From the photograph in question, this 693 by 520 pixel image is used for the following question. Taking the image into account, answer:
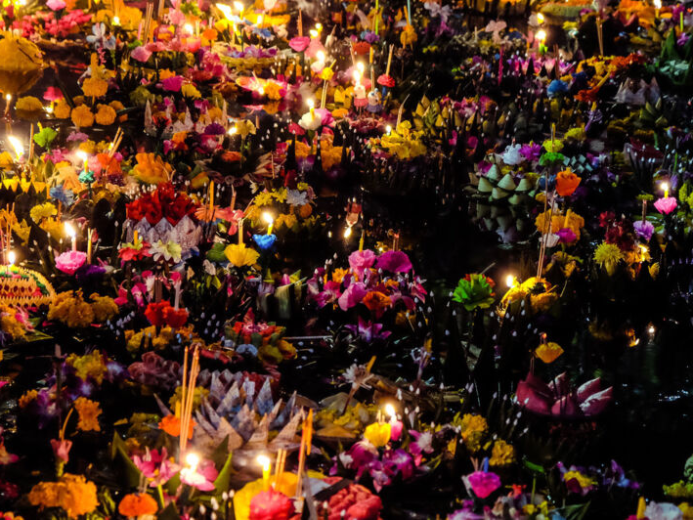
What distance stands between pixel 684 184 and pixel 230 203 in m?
2.80

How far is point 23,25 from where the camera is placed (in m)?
7.59

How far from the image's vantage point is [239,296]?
12.9 ft

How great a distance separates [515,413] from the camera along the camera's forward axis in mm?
3267

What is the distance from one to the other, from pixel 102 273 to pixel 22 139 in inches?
95.7

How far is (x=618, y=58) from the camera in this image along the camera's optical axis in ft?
24.5

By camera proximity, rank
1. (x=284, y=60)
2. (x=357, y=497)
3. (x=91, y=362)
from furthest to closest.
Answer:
(x=284, y=60)
(x=91, y=362)
(x=357, y=497)

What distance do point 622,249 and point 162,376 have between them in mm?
2456

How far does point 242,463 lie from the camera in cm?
290

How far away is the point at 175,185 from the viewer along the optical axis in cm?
527

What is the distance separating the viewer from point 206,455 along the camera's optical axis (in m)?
2.89

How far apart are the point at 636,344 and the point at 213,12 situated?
565cm

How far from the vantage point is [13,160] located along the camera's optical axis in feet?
17.9

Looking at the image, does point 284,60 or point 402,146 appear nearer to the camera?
point 402,146

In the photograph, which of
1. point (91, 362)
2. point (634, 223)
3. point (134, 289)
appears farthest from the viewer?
point (634, 223)

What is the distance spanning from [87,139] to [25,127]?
0.82 meters

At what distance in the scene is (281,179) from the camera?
17.3 feet

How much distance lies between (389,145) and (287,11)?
3544 millimetres

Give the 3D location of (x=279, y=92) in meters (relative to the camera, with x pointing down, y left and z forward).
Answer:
(-1.24, 0.49, 6.58)

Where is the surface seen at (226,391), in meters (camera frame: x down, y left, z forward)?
(0.48, 0.43, 3.25)

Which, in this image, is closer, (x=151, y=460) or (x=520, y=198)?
(x=151, y=460)

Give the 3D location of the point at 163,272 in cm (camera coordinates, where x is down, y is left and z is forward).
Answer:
(6, 85, 419)

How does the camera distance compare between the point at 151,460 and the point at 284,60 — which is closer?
the point at 151,460
